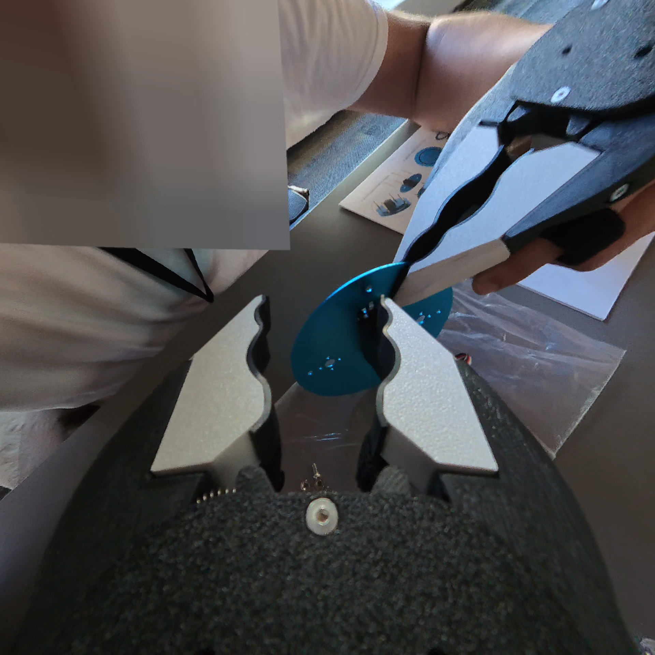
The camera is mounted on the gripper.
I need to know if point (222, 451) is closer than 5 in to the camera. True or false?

true

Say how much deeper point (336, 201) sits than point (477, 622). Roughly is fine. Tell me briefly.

Just about 12 in.

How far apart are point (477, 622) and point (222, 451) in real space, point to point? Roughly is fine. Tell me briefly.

Somewhere around 2 in.

